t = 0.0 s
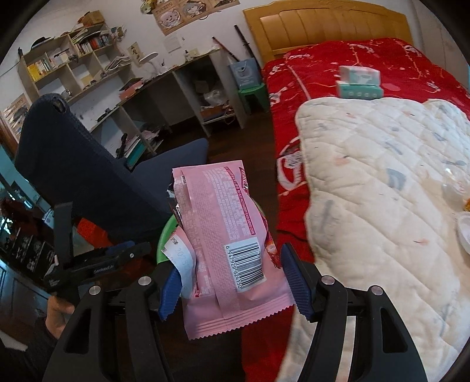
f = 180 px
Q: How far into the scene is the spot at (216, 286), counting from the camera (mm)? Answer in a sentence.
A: The distance from the camera to the spot at (216, 286) comes out to 97 mm.
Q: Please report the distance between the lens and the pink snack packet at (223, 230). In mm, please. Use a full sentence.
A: Looking through the camera, the pink snack packet at (223, 230) is about 106 mm away.
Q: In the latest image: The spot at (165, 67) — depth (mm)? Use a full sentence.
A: The estimated depth of the spot at (165, 67) from the camera is 1461 mm.
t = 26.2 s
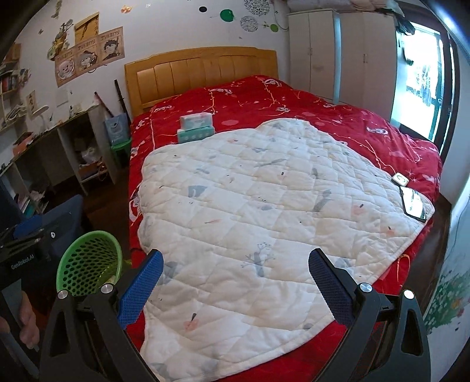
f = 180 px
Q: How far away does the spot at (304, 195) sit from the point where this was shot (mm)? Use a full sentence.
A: Measured from the camera, the spot at (304, 195) is 385 mm away.
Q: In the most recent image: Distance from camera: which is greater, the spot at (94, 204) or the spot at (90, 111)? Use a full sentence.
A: Out of the spot at (94, 204) and the spot at (90, 111), the one further from the camera is the spot at (94, 204).
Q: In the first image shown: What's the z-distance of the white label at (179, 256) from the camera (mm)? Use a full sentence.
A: The camera is separated from the white label at (179, 256) by 89 mm.
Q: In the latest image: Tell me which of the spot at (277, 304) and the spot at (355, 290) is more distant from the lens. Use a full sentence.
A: Seen from the camera, of the spot at (277, 304) and the spot at (355, 290) the further one is the spot at (277, 304).
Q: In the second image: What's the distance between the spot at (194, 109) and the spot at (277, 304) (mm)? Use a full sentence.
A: The vector from the spot at (194, 109) to the spot at (277, 304) has a length of 1321 mm.
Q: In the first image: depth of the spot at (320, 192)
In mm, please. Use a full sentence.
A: The range from the camera to the spot at (320, 192) is 264 mm.
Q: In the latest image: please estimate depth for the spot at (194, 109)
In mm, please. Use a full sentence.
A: From the lens, the spot at (194, 109) is about 1193 mm away.
